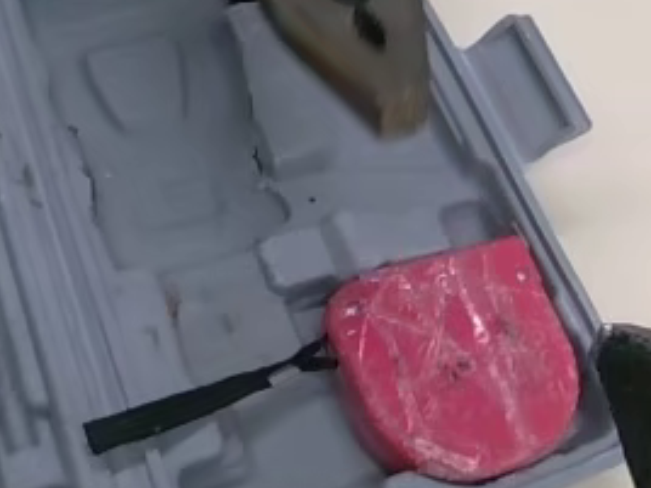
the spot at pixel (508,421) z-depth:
9 in
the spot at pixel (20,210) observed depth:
9 in
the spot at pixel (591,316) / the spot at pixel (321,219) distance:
3 in
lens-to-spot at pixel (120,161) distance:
10 in
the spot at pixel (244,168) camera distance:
10 in
